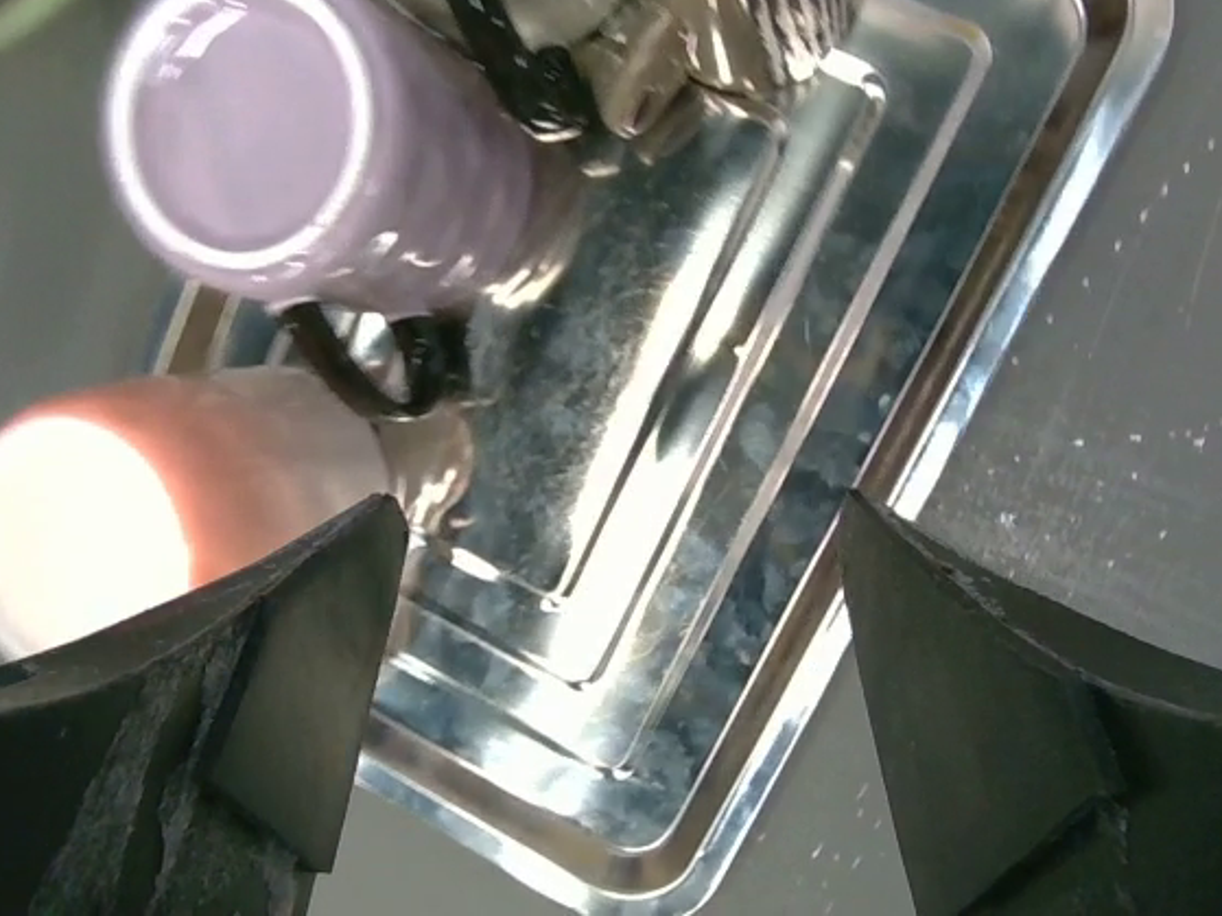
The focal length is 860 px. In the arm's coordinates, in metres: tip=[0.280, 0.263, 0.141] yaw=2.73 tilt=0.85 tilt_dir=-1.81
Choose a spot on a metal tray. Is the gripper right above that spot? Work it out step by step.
Metal tray: pixel (781, 315)
Spot straight below the gripper: (702, 447)
Gap right in the image ≈ 0.024 m
Gap up in the image ≈ 0.042 m
Image right, in the arm's axes = (cos(yaw), sin(yaw)) = (cos(2.73), sin(2.73)) = (-0.916, 0.400)
Image up, in the arm's axes = (-sin(yaw), cos(yaw)) = (-0.400, -0.916)
Move = gap right × image right + gap up × image up = 0.024 × (-0.916, 0.400) + 0.042 × (-0.400, -0.916) = (-0.039, -0.029) m
New position = tip + move = (0.280, 0.263) + (-0.039, -0.029) = (0.241, 0.234) m
Length of the move = √((-0.039)² + (-0.029)²) = 0.049 m
Lined up (within 0.02 m)? 0.049 ≥ 0.02, so no
